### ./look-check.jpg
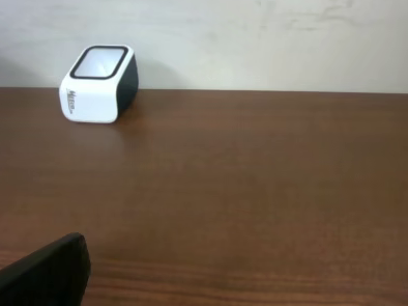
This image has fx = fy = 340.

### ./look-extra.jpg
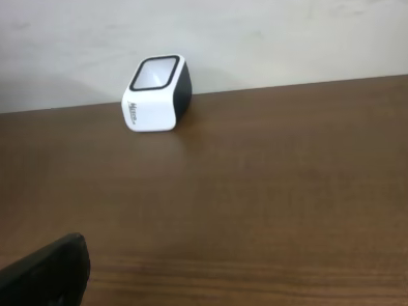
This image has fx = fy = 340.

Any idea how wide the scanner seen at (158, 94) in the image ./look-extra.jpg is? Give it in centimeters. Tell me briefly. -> Measured across, the scanner seen at (158, 94) in the image ./look-extra.jpg comes to 11.5 cm.
